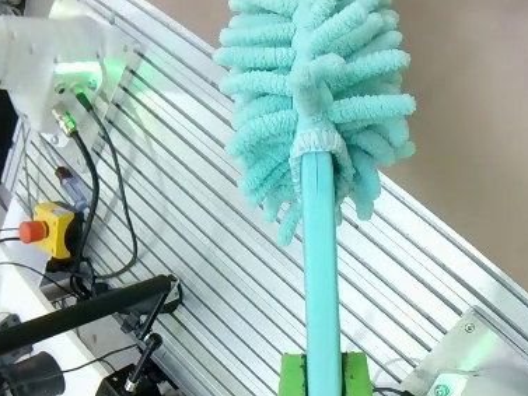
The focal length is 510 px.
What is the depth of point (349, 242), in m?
0.593
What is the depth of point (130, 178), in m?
0.742
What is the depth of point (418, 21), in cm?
38.2
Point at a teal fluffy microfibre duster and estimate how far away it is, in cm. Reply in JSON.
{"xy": [310, 51], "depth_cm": 14.1}
